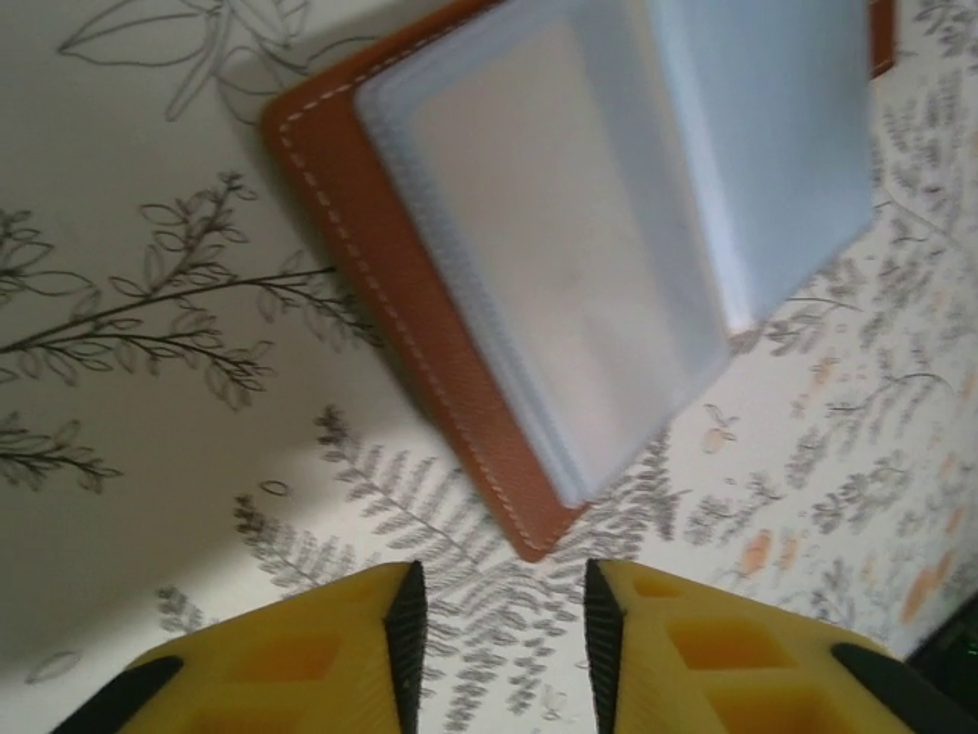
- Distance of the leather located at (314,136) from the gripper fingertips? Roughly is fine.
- 3 in
